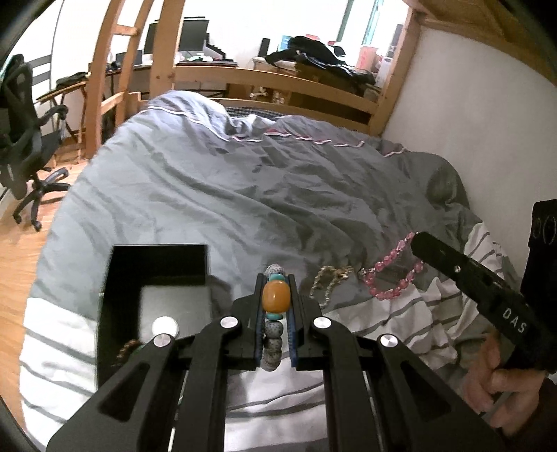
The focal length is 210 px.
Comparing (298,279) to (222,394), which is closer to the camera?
(222,394)

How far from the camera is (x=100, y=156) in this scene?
0.288 meters

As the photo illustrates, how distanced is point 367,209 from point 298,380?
14.33 inches

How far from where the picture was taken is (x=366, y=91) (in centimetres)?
89.7

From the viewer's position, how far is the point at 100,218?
23.7cm

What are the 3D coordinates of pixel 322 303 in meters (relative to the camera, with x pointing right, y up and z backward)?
(0.064, -0.102, -0.287)

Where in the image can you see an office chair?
[24,138]

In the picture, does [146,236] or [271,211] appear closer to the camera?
[146,236]

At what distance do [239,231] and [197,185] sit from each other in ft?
0.371

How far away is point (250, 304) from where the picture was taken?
9.1 cm

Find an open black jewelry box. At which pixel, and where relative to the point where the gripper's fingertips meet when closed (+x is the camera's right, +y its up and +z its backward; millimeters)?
(156, 267), offset (-144, -9, -97)

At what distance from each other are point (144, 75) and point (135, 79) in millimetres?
92

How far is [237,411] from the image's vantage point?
6.06 inches

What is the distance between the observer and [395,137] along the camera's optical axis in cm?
95.4

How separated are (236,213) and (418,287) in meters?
0.357

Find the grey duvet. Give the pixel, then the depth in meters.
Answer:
(261, 181), 0.404 meters

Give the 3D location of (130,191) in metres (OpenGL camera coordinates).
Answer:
(-0.238, 0.064, -0.285)

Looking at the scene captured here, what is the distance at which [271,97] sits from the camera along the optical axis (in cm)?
136.0

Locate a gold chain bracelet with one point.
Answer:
(331, 278)

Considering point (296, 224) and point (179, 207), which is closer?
point (179, 207)

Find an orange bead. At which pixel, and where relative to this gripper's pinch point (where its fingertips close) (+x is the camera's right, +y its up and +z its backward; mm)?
[276,296], offset (0, 7, 42)

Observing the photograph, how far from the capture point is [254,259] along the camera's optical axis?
30.2 centimetres
